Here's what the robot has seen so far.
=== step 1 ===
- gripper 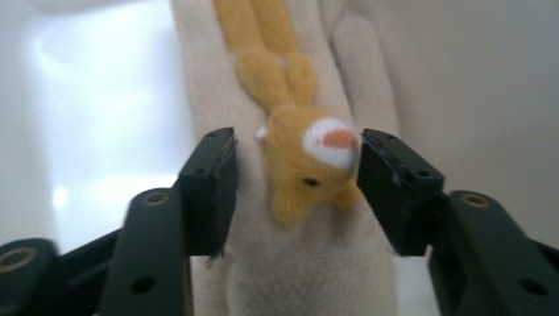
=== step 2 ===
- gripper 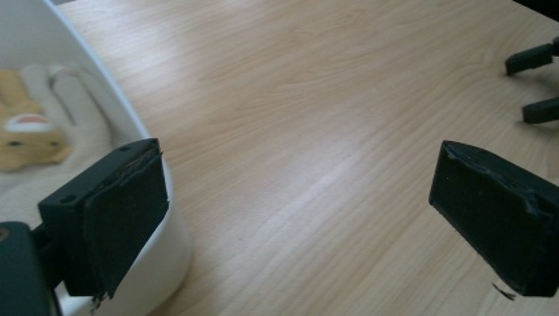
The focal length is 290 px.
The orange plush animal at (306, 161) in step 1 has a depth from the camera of 3.5 in.
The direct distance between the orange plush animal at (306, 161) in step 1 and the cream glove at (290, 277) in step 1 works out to 1.5 in.
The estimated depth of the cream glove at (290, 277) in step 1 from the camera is 3.6 in.
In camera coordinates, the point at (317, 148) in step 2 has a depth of 10.2 in.
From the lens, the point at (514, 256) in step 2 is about 2.5 in away.
